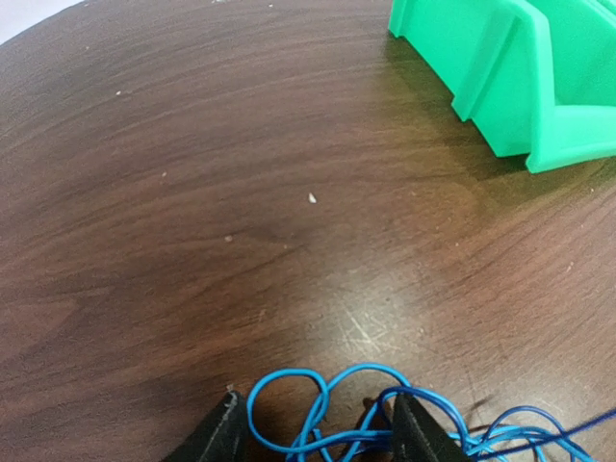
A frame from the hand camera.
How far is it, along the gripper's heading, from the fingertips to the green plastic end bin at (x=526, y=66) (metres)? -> 0.06 m.
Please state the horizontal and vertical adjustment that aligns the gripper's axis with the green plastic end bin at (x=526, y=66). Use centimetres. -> 9 cm to the right; 11 cm up.
